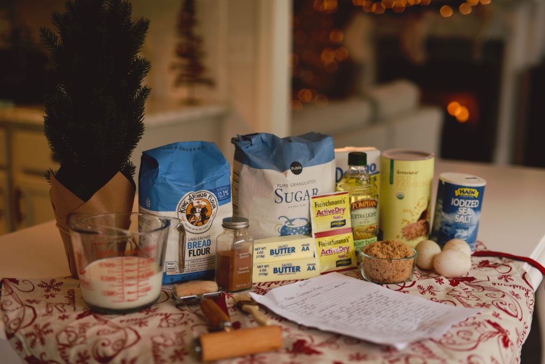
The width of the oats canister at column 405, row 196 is 0.1m.
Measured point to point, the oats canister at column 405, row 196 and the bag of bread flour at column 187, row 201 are 0.4m apart.
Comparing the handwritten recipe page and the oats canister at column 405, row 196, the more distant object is the oats canister.
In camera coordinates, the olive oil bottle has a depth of 1.5m.
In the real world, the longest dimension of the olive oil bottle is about 0.2m.
